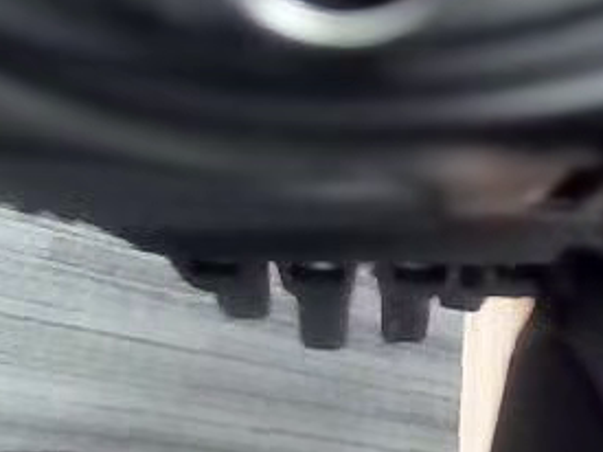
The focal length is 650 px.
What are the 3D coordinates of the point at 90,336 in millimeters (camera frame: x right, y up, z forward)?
(-183, -99, 586)

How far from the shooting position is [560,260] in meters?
0.064

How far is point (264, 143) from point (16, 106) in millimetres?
18

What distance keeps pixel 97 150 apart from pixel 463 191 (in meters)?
0.031

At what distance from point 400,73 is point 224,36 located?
0.042 ft

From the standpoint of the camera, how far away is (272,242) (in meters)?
0.073

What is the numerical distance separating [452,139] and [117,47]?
2.5cm

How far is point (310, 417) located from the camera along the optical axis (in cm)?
63.4

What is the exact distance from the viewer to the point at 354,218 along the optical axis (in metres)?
0.063

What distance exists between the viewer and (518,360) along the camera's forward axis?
0.216 feet

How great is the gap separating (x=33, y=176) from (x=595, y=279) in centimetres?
5.0

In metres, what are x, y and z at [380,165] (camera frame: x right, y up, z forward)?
(0.007, 0.005, 0.056)

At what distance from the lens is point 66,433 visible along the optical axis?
55.3 cm

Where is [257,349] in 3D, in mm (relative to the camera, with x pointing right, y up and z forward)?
(-43, -123, 638)

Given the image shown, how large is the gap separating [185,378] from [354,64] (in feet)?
1.918

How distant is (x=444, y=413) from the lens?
2.272 feet

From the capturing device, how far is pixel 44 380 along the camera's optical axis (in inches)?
22.09

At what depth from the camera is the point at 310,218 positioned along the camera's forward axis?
2.50 inches
